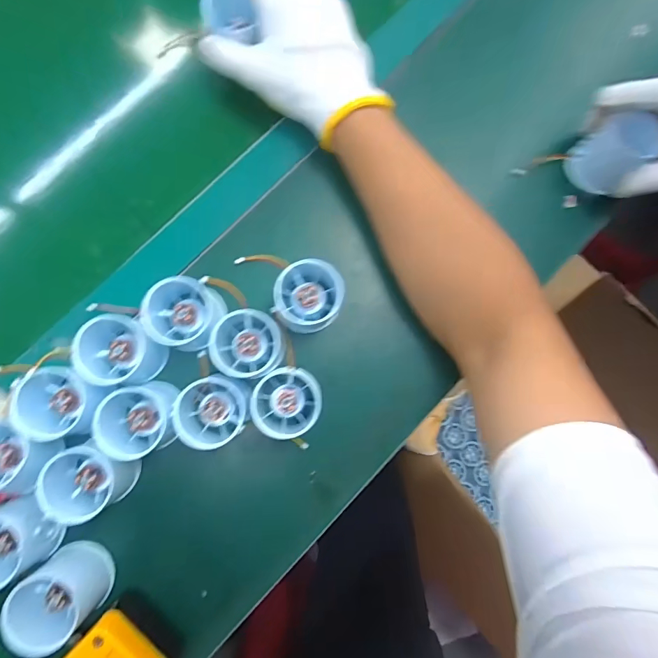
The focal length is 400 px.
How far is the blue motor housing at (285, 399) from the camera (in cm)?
34.3
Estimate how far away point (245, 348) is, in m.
0.32
